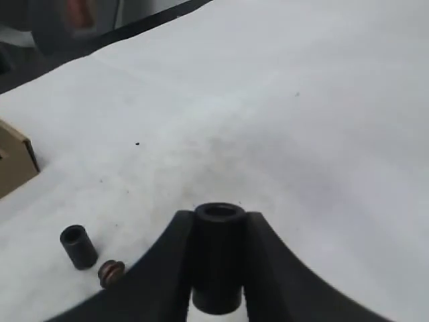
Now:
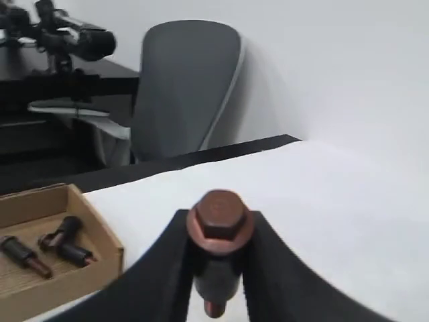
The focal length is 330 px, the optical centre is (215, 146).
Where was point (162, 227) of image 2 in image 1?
[78, 115]
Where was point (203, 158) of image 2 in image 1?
[114, 37]
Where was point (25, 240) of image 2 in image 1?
out of view
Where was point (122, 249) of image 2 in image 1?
[26, 141]
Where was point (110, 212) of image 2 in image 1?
[15, 113]
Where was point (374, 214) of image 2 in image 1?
[294, 53]
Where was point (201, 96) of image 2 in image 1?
out of view
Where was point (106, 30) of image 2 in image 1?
out of view
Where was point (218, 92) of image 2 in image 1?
out of view
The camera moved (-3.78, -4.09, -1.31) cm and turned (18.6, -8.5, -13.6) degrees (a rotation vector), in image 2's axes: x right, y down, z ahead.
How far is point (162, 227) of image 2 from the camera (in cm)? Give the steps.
Match in image 1: (78, 115)
Lens distortion: small
Corrected for the turn = (78, 115) rotated by (-18.6, 8.5, 13.6) degrees = (130, 197)
Disparity in x = 130 - 162 = -32 px
Pixels from centre = 130 - 215 = -85 px
Depth = (focal length * move right - pixels from centre * move ahead) / disparity = (330 * (-3.78) - (-85) * (-1.31)) / (-32) = (-1247.4 - 111.35) / (-32) = -1358.75 / (-32) = 42.5 cm
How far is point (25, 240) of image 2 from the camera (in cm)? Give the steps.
Match in image 1: out of view, so can't triangulate
Depth by eye ≈ 37.6 cm
